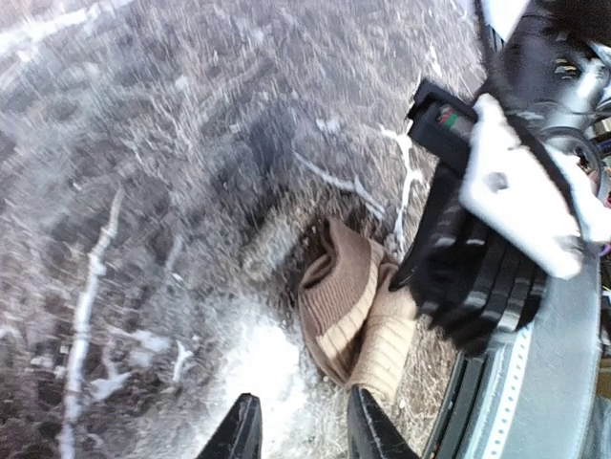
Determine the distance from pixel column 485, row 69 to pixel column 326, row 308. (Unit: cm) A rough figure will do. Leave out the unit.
43
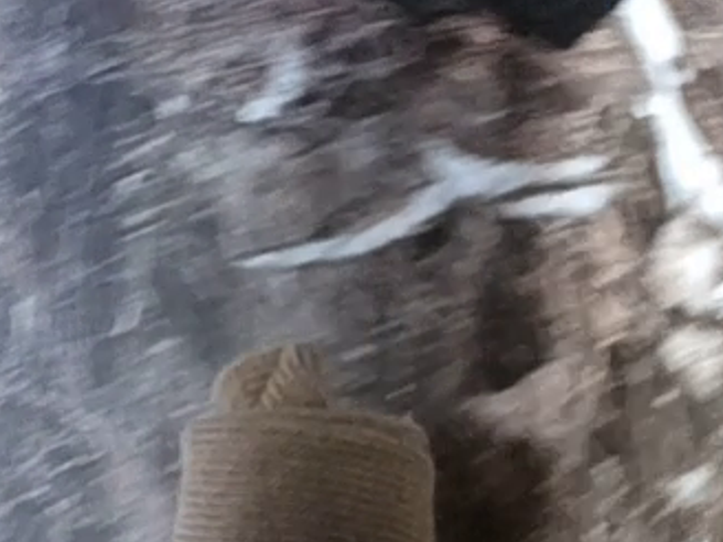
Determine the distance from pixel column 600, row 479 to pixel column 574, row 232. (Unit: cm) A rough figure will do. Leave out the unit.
4
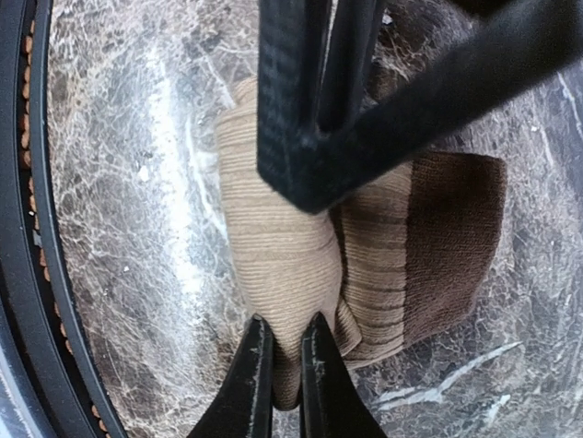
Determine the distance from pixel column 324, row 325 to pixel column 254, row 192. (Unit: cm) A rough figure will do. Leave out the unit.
4
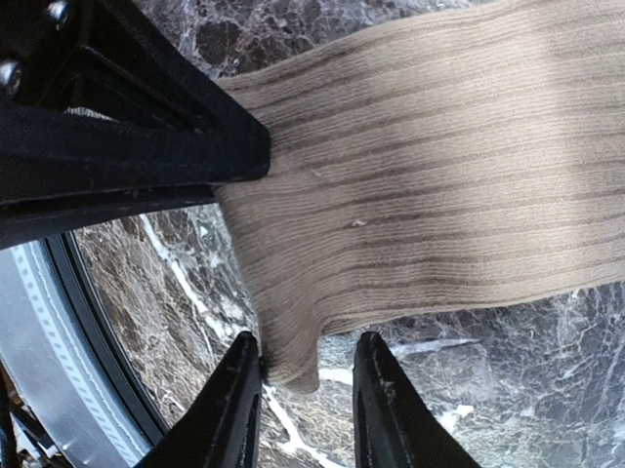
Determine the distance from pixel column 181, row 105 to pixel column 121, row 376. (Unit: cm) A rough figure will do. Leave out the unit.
19
